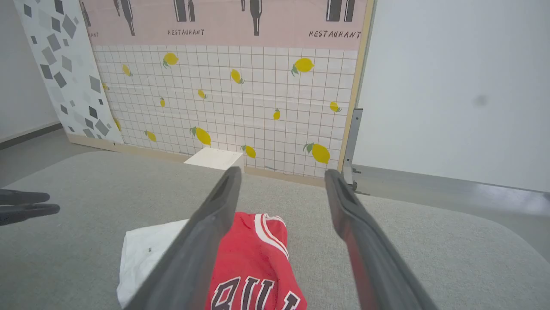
Q1. Ignore everything else; how wide is the lemon-print grid at (x=232, y=114)?
A1. about 468 millimetres

Q2. How far away does the lemon-print grid at (x=232, y=114) sit from the point where this was shot?
A2. about 974 millimetres

